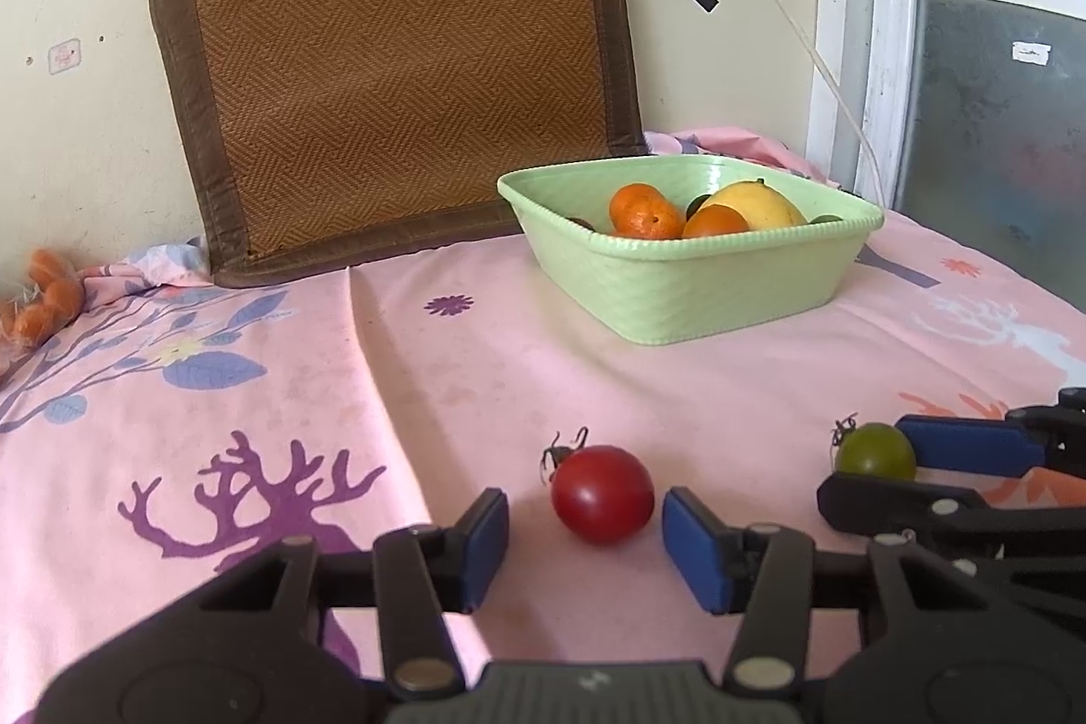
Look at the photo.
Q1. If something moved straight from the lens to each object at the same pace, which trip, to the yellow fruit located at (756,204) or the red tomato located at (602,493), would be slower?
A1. the yellow fruit

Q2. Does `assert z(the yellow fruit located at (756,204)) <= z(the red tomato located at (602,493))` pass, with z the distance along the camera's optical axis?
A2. no

